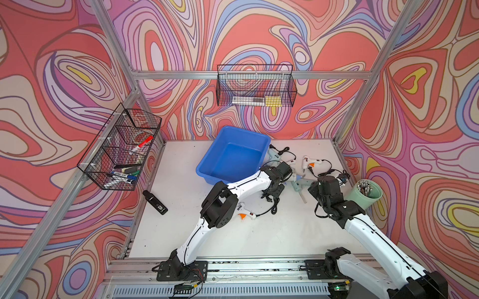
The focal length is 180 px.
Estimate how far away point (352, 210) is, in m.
0.557
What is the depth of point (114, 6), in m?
0.717
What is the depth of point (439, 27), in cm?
62.0
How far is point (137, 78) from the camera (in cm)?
90.6
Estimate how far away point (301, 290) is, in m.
0.711
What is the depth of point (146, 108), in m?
1.039
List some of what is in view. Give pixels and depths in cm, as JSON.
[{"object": "white glue gun", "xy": [320, 166], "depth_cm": 109.0}, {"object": "black stapler", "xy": [162, 210], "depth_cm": 89.1}]
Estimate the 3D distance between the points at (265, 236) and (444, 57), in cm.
92.0
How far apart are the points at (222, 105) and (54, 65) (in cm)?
69.4
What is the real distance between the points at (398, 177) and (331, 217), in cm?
43.5
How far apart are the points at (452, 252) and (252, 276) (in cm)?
66.8
